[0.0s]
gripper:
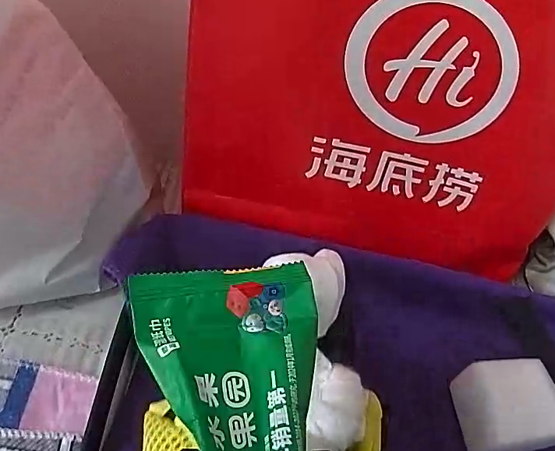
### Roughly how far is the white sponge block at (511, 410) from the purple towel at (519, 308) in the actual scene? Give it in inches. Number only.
3.3

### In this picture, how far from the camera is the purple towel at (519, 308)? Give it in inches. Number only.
11.1

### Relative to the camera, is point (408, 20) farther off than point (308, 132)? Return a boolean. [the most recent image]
False

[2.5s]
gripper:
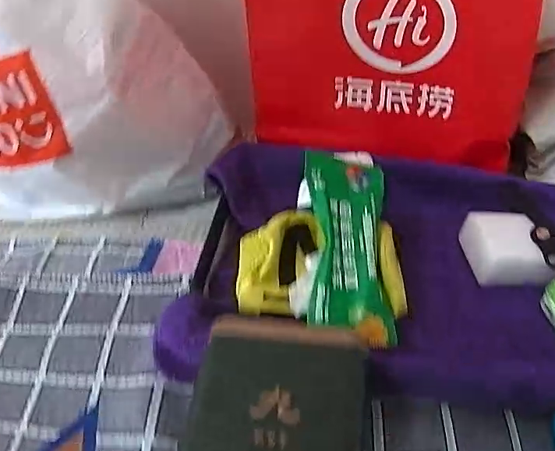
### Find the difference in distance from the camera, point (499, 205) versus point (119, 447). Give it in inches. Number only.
6.0

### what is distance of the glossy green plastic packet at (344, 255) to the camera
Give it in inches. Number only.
11.2

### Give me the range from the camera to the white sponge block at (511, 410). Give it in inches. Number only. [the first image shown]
8.7

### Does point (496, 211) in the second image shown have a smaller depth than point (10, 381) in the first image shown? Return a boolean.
False

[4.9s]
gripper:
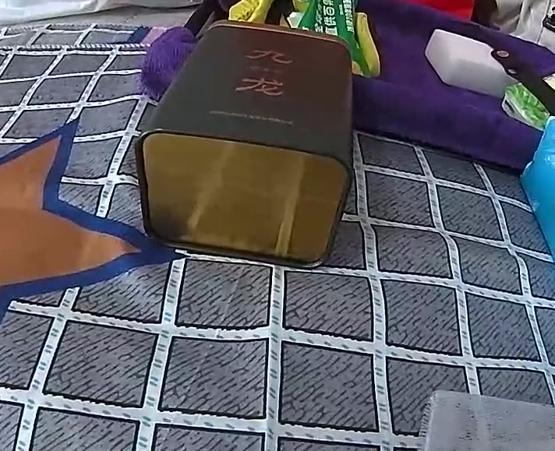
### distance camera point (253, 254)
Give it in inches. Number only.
8.2

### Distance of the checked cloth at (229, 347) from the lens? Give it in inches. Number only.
6.9

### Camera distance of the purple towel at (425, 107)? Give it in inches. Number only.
10.8

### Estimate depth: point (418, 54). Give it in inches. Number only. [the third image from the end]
8.2

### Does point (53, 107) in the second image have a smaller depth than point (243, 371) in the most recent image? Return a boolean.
False

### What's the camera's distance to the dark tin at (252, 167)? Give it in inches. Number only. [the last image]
6.9

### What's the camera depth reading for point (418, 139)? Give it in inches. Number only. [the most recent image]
11.5

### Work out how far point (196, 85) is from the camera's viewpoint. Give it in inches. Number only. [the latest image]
7.5

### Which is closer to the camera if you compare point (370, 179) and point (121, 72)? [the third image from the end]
point (370, 179)

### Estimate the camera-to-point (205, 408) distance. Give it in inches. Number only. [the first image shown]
4.2

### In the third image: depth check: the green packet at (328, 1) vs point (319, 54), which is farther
green packet at (328, 1)

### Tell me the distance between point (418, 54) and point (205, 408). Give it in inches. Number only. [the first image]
7.1

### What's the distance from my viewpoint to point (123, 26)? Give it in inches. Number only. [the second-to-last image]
11.3

